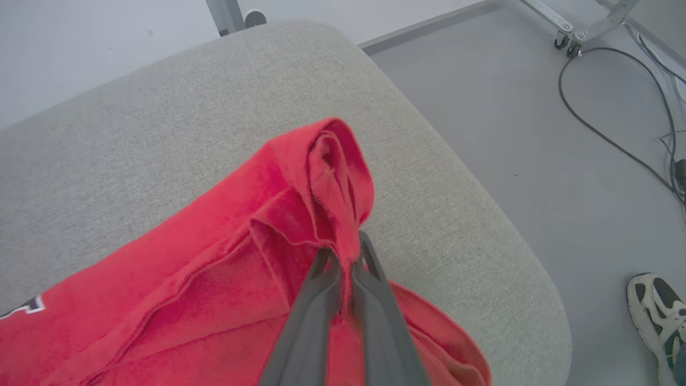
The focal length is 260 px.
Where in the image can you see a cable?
(621, 148)

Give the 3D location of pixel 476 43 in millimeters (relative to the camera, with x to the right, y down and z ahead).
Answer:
(412, -444, 786)

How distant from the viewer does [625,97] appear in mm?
683

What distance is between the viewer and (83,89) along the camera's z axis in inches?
16.35

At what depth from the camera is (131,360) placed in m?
0.15

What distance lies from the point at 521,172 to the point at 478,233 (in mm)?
506

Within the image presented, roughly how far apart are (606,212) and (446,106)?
434 mm

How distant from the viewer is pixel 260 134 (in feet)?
0.84

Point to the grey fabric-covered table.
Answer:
[134, 108]

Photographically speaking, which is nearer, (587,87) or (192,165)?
(192,165)

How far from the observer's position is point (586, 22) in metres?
0.79

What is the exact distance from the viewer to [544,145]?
63.7 centimetres

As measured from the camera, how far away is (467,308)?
195 mm

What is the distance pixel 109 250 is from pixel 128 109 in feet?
0.51

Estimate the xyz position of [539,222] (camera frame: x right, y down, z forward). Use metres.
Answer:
(0.435, 0.071, 0.564)

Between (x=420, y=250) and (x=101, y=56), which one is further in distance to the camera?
(x=101, y=56)

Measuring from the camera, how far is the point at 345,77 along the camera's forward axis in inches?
11.94

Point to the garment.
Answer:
(203,279)

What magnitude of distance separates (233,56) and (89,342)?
0.30 metres

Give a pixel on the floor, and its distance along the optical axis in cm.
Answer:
[482,108], 69.1 cm

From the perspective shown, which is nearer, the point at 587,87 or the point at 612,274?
the point at 612,274
